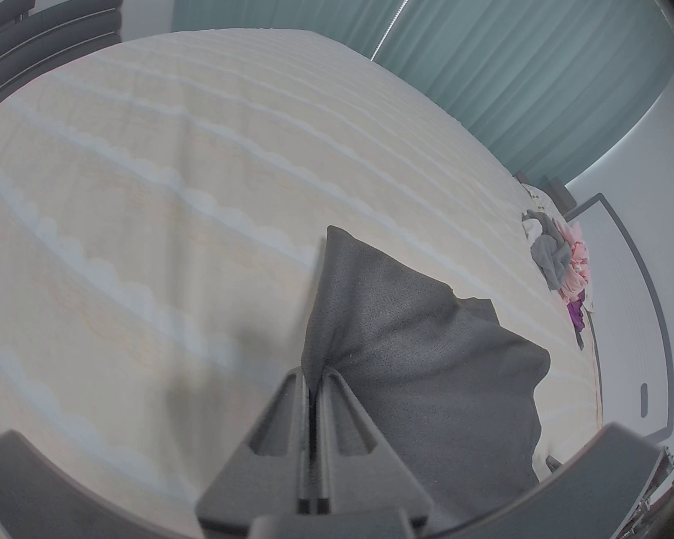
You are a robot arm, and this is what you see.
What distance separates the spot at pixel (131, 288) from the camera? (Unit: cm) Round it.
about 8 cm
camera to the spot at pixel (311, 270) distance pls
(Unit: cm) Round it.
about 14 cm
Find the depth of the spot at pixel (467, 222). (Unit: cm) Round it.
about 30 cm
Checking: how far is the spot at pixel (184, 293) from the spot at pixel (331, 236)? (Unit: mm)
about 103 mm
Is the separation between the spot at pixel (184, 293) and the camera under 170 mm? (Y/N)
Y
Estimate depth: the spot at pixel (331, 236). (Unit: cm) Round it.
about 16 cm
